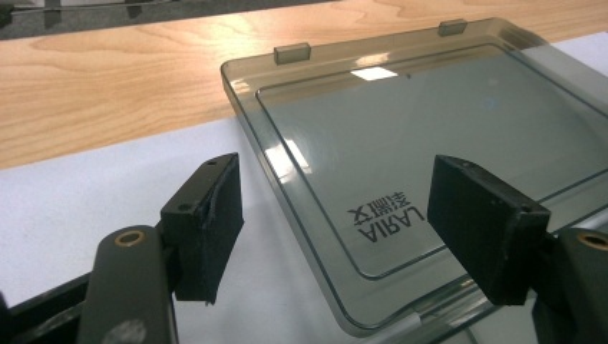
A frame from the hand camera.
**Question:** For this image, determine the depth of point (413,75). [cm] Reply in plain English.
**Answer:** In this image, the depth of point (413,75) is roughly 18.1 cm.

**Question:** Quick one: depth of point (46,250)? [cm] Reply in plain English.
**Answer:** Along the camera's viewing axis, point (46,250) is 10.7 cm out.

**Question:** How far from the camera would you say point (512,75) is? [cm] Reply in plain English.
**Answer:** Point (512,75) appears at a camera distance of 19.4 cm.

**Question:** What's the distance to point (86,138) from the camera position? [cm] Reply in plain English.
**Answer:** From where the picture was taken, point (86,138) is about 15.1 cm away.

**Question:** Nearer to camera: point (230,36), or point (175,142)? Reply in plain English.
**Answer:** Of point (230,36) and point (175,142), the camera is closer to point (175,142).

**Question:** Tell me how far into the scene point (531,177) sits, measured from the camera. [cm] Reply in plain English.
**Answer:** The photo places point (531,177) at a depth of 14.2 cm.

